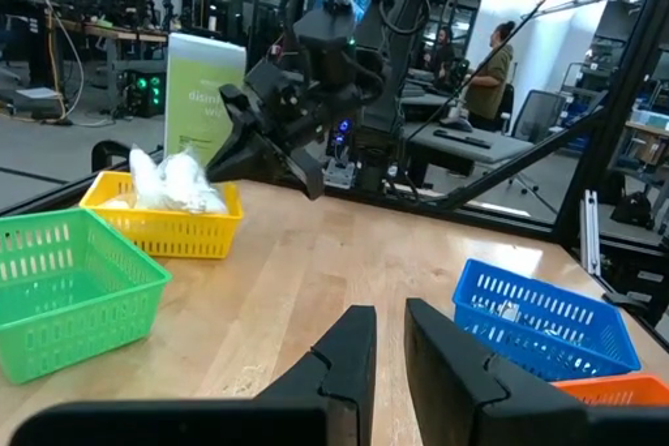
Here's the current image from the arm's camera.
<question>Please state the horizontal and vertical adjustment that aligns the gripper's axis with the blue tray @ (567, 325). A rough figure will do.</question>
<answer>The sideways and vertical offset from the gripper's axis to the blue tray @ (567, 325) is 0.22 m to the right and 0.18 m down.</answer>
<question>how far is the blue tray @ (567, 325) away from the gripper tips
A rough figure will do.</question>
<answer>Right now, the blue tray is 0.40 m from the gripper tips.</answer>
